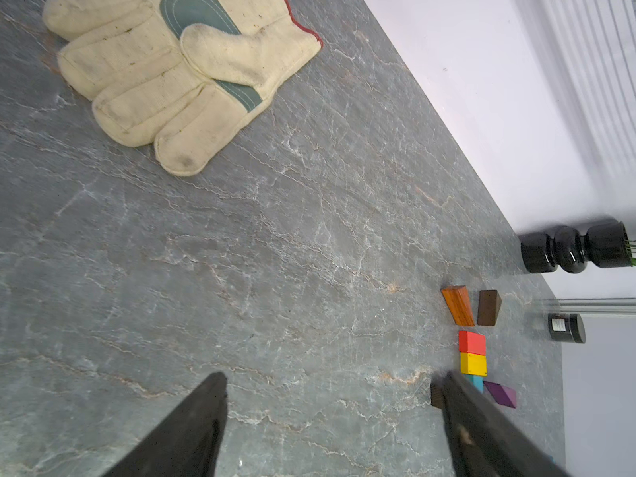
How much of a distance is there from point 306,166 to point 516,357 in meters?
0.57

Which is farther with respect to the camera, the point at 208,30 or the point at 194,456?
the point at 208,30

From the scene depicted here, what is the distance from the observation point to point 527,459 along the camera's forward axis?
0.06 m

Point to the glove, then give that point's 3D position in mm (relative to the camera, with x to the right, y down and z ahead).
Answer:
(175, 82), at (-116, -120, 224)

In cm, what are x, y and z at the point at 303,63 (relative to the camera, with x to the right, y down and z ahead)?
(-1.6, -19.3, 31.5)

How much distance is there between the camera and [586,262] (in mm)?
583

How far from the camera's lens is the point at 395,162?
0.41 metres

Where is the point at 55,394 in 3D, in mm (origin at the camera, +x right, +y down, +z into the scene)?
(-155, 87, 168)

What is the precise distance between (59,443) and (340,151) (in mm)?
330

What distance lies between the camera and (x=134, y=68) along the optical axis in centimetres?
20.9

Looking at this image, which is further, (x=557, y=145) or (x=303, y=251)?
(x=557, y=145)

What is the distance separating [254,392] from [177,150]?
194 millimetres

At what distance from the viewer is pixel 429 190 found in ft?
1.48

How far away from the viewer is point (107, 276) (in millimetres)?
190

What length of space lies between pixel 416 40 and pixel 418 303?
16.54 inches

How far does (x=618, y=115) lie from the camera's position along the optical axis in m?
0.44

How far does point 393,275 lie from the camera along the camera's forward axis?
0.36 metres

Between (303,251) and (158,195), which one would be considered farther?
(303,251)

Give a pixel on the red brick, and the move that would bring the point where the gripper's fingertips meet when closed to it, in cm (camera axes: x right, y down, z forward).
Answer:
(472, 342), offset (24.2, 10.5, 32.2)
